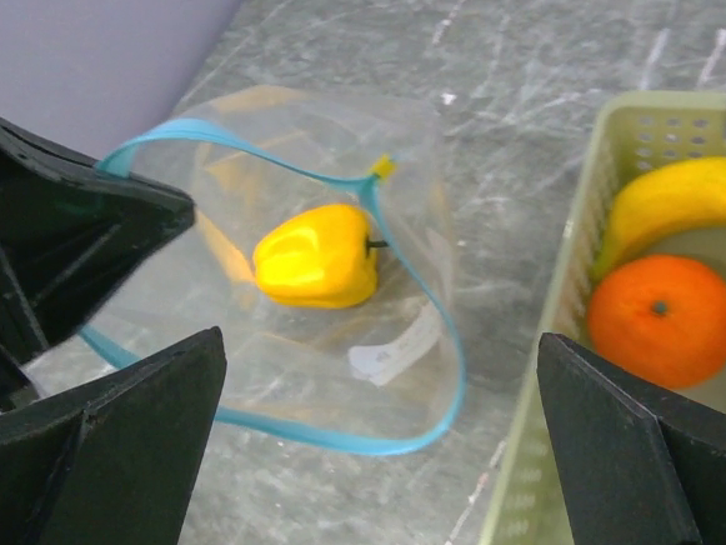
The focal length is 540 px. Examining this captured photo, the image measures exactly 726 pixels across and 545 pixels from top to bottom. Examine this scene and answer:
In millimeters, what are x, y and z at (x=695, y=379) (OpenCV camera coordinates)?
(174, 56, 269)

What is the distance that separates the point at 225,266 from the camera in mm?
515

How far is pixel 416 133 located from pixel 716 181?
239 mm

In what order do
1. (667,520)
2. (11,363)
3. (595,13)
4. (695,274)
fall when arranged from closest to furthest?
(667,520), (11,363), (695,274), (595,13)

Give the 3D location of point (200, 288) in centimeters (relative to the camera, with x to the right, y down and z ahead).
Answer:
(-15.2, 1.5, 52.3)

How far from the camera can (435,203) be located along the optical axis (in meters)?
0.42

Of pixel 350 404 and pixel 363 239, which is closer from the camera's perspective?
pixel 363 239

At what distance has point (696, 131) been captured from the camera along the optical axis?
0.29 metres

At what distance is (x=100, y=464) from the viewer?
0.299 ft

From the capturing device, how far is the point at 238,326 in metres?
0.49

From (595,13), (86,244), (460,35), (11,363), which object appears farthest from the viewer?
(460,35)

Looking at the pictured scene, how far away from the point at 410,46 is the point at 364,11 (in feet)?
0.27

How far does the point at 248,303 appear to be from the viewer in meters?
0.49

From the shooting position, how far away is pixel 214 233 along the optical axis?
1.763 ft

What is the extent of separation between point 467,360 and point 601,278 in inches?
4.23

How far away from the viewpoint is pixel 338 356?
429 mm

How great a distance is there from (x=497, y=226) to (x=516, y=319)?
73mm

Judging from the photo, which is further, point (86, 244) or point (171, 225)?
point (171, 225)

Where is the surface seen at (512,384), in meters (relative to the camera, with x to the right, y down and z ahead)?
(0.101, 0.075, 0.358)

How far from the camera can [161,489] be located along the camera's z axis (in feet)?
0.37

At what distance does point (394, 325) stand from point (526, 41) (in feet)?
0.85

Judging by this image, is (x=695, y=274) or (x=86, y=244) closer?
(x=86, y=244)

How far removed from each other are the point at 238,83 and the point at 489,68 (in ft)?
0.93
